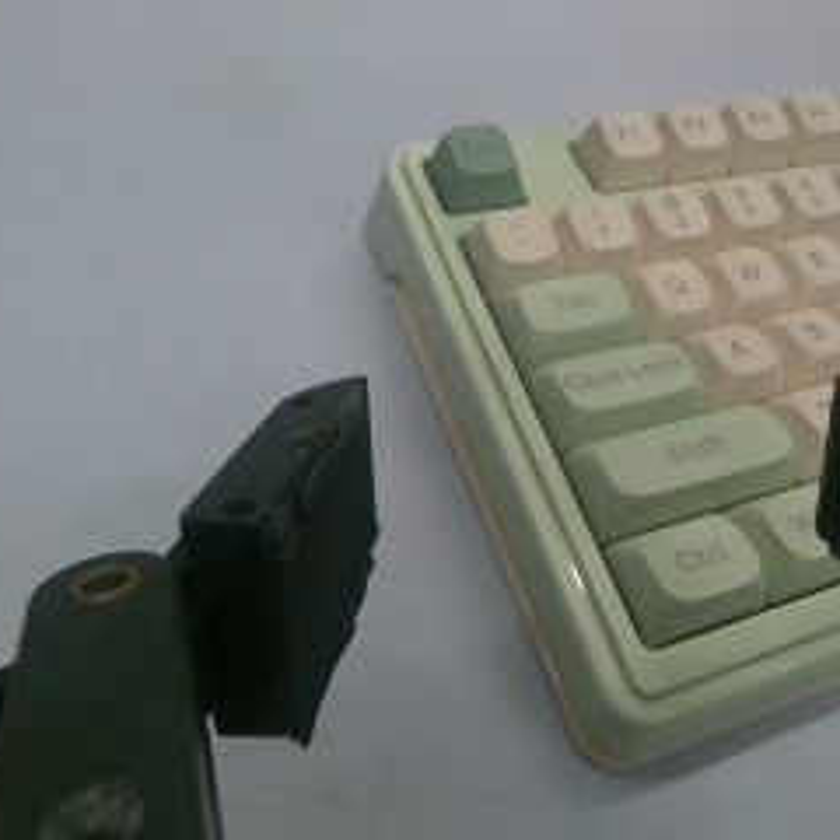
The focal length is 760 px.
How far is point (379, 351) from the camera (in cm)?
18.1
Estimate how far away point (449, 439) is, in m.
0.164
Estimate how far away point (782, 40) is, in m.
0.311
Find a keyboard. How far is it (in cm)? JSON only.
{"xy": [663, 264], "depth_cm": 16.1}
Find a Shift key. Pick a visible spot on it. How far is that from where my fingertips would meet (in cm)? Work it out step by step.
Where the fingertips would meet: at (589, 433), depth ≈ 11.2 cm
Shift key: at (652, 477), depth ≈ 12.9 cm
Ahead = object depth - fingertip depth = 12.9 - 11.2 = 1.7 cm
Right of the fingertips ≈ 1.2 cm
Down from the fingertips ≈ 0.8 cm
Straight-line distance = √(ahead² + right² + down²) = √(1.7² + 1.2² + 0.8²) = 2.2 cm
